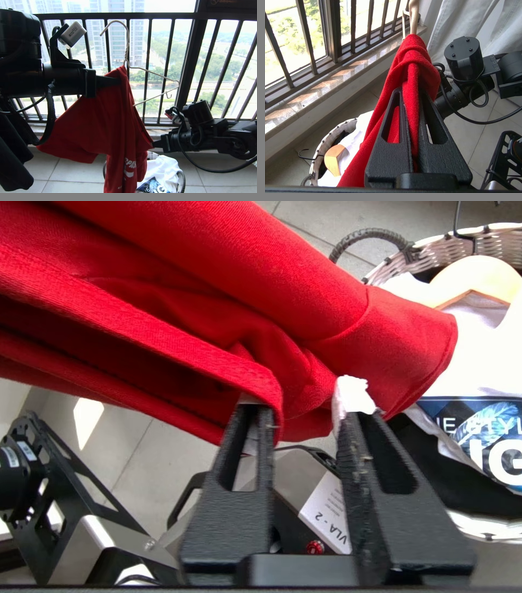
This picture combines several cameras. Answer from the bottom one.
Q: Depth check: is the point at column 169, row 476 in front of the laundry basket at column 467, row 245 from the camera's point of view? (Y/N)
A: N
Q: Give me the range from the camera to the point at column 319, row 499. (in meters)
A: 0.574
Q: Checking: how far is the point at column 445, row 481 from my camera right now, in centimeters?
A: 42.1
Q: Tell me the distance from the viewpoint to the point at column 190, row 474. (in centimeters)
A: 109.4
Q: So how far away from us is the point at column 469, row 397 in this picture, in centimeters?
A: 38.1
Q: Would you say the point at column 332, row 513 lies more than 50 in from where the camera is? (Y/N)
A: N
